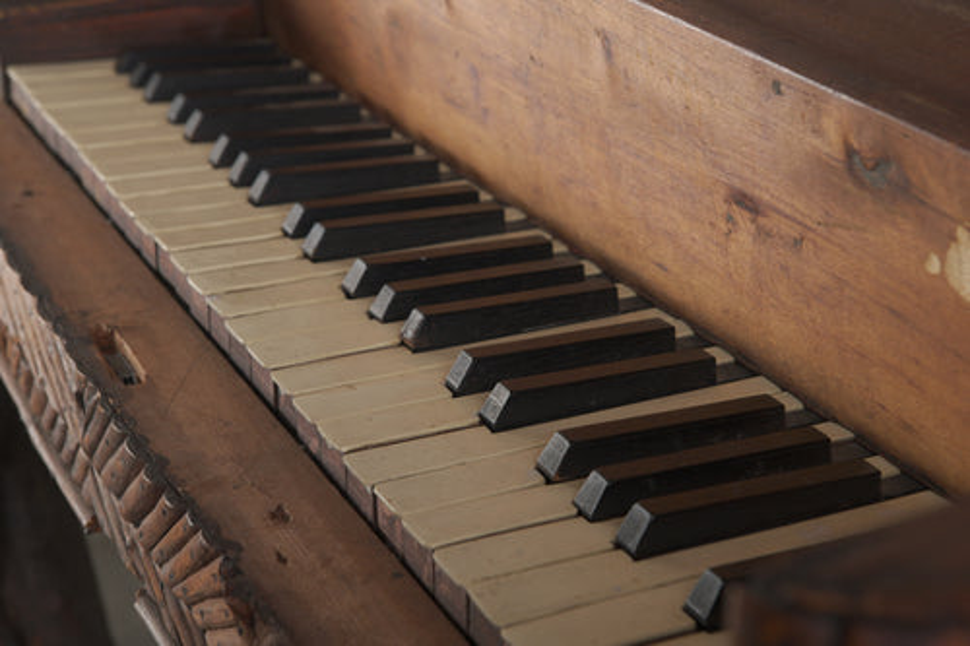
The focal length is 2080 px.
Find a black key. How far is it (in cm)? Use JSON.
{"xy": [745, 507], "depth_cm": 59.4}
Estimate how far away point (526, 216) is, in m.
0.82
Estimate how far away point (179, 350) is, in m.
0.72
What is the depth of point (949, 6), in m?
0.65
